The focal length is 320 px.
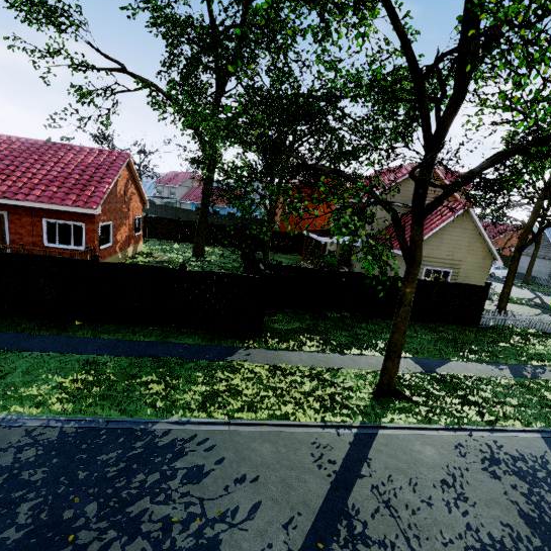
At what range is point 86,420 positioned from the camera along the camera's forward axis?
7248 mm

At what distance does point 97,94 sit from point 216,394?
21.1m

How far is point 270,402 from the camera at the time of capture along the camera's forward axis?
28.8 feet

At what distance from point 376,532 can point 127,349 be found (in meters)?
8.56

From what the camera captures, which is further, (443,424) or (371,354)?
(371,354)

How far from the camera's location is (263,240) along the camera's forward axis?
3518 cm

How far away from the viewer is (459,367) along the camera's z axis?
12.5 meters

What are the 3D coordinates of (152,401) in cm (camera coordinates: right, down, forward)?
(-319, 327, 814)

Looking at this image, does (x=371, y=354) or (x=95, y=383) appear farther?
(x=371, y=354)

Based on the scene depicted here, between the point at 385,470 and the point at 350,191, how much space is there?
6121 millimetres

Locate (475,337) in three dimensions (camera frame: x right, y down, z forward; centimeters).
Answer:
(991, 309, 1601)

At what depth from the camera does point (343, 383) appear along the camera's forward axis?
10205 mm

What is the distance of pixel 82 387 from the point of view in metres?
8.28

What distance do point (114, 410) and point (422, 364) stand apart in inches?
418

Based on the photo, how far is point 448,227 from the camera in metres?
20.5

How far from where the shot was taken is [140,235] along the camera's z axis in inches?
1026

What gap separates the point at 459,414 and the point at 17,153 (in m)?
24.5

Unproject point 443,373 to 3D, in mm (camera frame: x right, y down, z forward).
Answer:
(6142, 3619, 11755)

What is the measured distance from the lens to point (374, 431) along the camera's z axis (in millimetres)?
8246

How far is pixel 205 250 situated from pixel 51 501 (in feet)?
85.7

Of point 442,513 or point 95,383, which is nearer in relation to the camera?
point 442,513

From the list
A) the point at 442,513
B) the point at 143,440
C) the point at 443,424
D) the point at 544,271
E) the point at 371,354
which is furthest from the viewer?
the point at 544,271

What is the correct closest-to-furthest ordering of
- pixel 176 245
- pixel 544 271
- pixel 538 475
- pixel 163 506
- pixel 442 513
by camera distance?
pixel 163 506 → pixel 442 513 → pixel 538 475 → pixel 176 245 → pixel 544 271
